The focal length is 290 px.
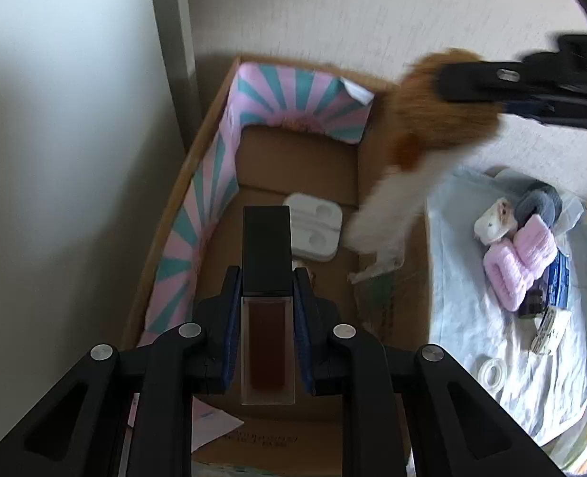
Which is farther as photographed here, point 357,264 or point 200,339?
point 357,264

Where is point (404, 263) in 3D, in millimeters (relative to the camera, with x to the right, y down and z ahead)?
(90, 21, 226)

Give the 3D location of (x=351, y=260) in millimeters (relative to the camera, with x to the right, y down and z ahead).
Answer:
(62, 23, 308)

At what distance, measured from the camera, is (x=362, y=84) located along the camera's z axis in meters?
0.26

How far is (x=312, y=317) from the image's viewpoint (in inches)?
3.65

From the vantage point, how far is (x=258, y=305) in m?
0.11

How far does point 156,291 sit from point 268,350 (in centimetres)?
10.8

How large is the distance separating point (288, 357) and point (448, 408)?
0.06 m

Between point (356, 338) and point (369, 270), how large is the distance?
0.19m

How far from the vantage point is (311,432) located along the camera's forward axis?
227 mm

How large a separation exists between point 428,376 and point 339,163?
1.021 ft

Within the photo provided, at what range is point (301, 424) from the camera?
238 millimetres

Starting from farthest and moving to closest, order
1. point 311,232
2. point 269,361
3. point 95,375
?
1. point 311,232
2. point 269,361
3. point 95,375

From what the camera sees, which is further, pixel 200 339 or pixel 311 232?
pixel 311 232

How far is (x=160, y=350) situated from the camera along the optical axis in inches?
2.76

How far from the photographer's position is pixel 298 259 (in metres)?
0.30

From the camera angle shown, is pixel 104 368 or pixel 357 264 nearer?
pixel 104 368

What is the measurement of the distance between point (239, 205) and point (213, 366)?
253 mm

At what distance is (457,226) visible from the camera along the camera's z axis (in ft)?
1.15

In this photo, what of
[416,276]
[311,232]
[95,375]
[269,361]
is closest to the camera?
[95,375]

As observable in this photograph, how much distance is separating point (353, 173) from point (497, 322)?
281 millimetres

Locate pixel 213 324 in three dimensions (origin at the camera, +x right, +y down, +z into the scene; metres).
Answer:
(-0.025, 0.027, 0.087)

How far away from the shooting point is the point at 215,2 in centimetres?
18.9
